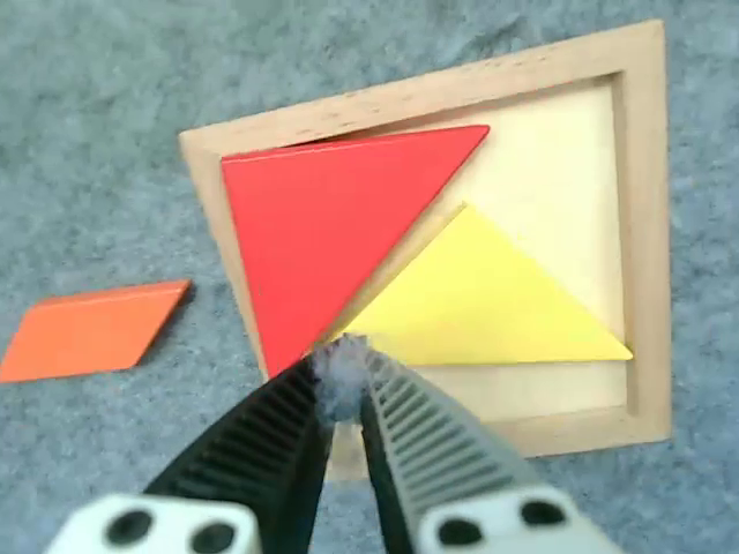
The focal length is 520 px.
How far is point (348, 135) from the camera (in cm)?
14.1
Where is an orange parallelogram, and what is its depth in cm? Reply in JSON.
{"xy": [94, 329], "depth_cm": 16.2}
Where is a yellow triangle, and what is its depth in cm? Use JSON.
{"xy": [485, 305], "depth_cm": 15.7}
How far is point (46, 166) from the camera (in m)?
0.154
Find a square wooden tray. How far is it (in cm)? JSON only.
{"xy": [647, 231], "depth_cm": 14.8}
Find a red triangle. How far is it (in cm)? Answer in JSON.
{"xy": [313, 225], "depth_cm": 14.6}
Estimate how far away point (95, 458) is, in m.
0.192
